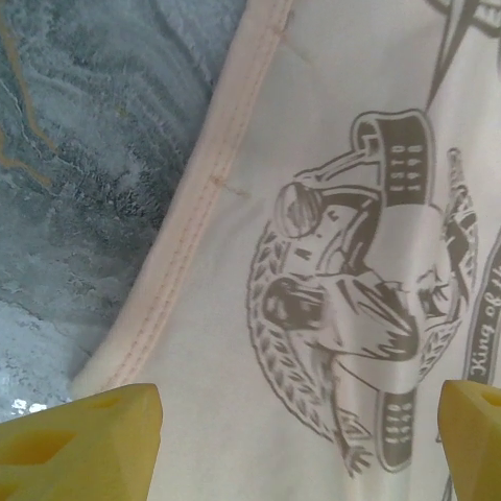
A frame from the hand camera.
Operator: 5 inches forward along the gripper axis — would that still leave it short of the fabric @ (x=389, y=227)?
Robot: No.
Operator: For alignment with the fabric @ (x=389, y=227), would you move the gripper left or right?
Robot: Right.
